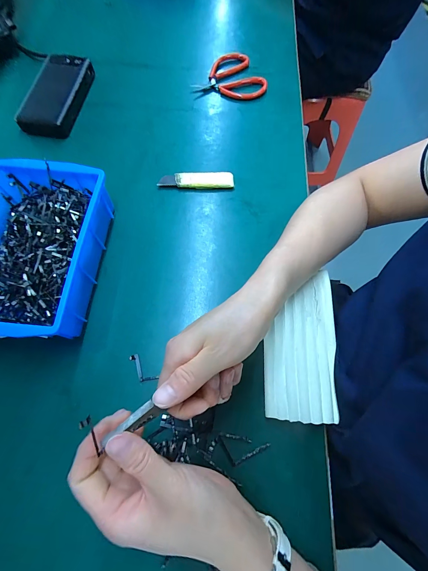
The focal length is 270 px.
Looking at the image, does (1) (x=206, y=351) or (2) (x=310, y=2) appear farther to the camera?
(2) (x=310, y=2)

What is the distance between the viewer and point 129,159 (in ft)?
1.36

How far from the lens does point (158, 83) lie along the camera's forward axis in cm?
48.1

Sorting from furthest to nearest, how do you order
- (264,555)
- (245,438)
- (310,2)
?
(310,2) → (245,438) → (264,555)

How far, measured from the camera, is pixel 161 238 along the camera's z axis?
1.192ft

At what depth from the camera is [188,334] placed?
218 millimetres

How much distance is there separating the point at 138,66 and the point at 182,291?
17.69 inches

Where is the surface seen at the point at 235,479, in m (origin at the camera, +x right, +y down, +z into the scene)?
(0.021, 0.190, 0.267)

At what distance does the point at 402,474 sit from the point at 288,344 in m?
0.14

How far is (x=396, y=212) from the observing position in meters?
0.32

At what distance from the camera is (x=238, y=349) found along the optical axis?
0.684ft

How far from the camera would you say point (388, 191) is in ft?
1.00

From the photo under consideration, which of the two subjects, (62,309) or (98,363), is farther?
(98,363)

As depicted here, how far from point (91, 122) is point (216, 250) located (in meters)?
0.30

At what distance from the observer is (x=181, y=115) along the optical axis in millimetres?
450

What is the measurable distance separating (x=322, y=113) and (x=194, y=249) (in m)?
0.91

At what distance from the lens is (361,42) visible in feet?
2.43

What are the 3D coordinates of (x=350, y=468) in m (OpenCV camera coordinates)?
(0.126, 0.169, 0.252)

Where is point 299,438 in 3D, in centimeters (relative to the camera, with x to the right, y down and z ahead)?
(8.7, 15.6, 27.8)

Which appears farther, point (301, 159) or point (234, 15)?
point (234, 15)

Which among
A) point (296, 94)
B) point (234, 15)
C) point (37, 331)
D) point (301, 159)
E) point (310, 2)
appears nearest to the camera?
point (37, 331)

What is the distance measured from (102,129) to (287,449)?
20.04 inches

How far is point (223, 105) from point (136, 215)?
251 millimetres
